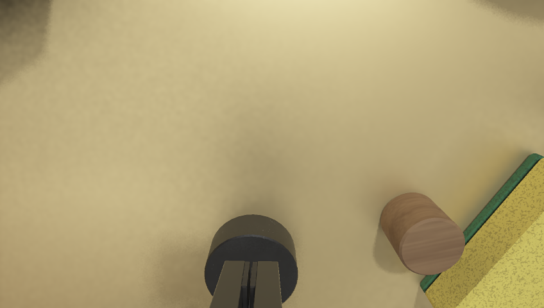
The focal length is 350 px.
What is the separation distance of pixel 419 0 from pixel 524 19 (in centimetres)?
4.9

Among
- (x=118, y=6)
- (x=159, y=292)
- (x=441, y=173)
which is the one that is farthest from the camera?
(x=159, y=292)

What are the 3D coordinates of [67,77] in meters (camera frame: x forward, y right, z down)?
(0.164, -0.095, -0.036)

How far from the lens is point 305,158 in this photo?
17.8cm

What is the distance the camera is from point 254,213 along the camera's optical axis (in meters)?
0.19

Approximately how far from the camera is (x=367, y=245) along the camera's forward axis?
19.4 cm

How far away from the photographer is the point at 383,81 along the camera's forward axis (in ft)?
0.55

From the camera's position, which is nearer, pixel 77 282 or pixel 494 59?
pixel 494 59

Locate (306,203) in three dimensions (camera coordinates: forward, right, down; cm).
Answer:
(18.5, 1.8, 2.6)

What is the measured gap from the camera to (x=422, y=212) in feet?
0.53

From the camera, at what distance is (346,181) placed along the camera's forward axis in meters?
0.18

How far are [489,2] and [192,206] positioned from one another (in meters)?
0.17

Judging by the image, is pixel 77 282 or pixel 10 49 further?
pixel 77 282

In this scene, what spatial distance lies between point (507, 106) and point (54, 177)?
22.6cm

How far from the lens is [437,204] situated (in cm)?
18.6

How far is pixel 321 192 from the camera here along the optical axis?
0.18 metres

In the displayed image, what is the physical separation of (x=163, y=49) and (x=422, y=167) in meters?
0.14
